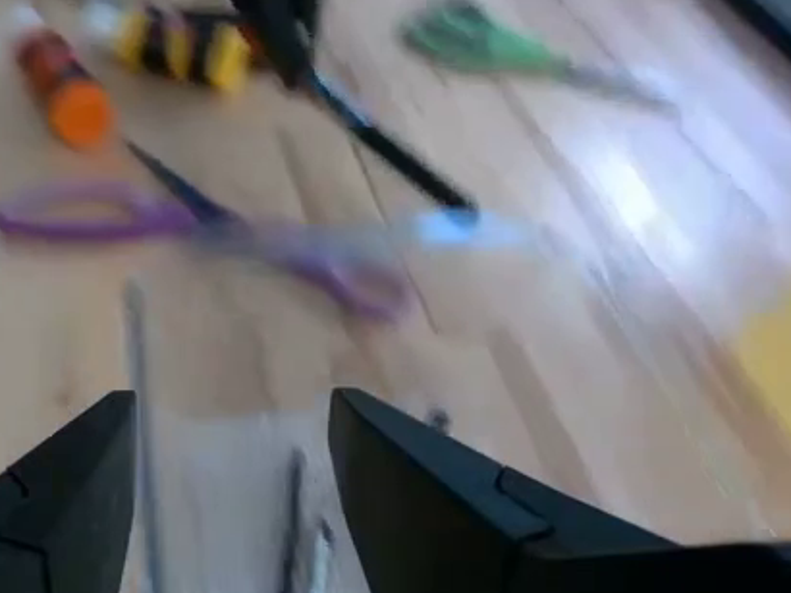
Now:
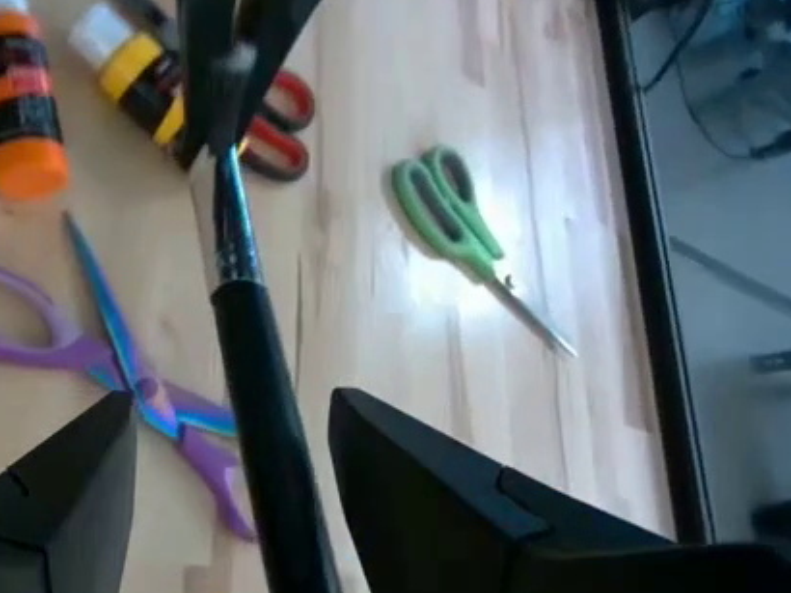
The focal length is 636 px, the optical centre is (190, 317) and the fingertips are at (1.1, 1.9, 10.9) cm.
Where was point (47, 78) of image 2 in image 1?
[70, 49]
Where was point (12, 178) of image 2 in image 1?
[68, 116]
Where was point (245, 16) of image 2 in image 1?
out of view
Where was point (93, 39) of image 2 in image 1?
[98, 24]
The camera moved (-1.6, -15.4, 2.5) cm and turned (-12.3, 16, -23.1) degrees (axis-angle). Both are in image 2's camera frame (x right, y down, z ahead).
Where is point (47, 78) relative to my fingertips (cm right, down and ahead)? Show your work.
Match in image 1: (70, 49)
Lens distortion: small
Corrected for the turn = (70, 49) rotated by (12.3, -16, 23.1) degrees = (22, -231)
Parallax in y = -231 - 78 = -309 px
Pixels from centre = -231 - 317 = -548 px
Depth = (focal length * move down - pixels from centre * move ahead) / parallax = (636 * (-15.4) - (-548) * 2.5) / (-309) = (-9794.4 - (-1370)) / (-309) = -8424.4 / (-309) = 27.3 cm
Right of the camera = (x - centre x) * depth / focal length = (47 - 190) * 27.3 / 636 = -6.1 cm
Down from the camera = (y - centre y) * depth / focal length = (78 - 317) * 27.3 / 636 = -10.3 cm
From the fingertips = (right, down, depth) - fingertips = (-6.1, -10.3, 27.3) - (1.1, 1.9, 10.9) = (-7.2, -12.2, 16.4) cm
Is that point where the fingertips would close? no
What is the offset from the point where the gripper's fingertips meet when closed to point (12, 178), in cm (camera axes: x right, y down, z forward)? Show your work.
Match in image 1: (68, 116)
Lens distortion: small
Corrected for the turn = (68, 116) rotated by (12.3, -16, 23.1) degrees = (-10, -150)
Parallax in y = -150 - 178 = -328 px
Pixels from centre = -150 - 317 = -467 px
Depth = (focal length * move down - pixels from centre * move ahead) / parallax = (636 * (-15.4) - (-467) * 2.5) / (-328) = (-9794.4 - (-1167.5)) / (-328) = -8626.9 / (-328) = 26.3 cm
Right of the camera = (x - centre x) * depth / focal length = (12 - 190) * 26.3 / 636 = -7.4 cm
Down from the camera = (y - centre y) * depth / focal length = (178 - 317) * 26.3 / 636 = -5.7 cm
From the fingertips = (right, down, depth) - fingertips = (-7.4, -5.7, 26.3) - (1.1, 1.9, 10.9) = (-8.5, -7.6, 15.4) cm
Is that point where the fingertips would close? no
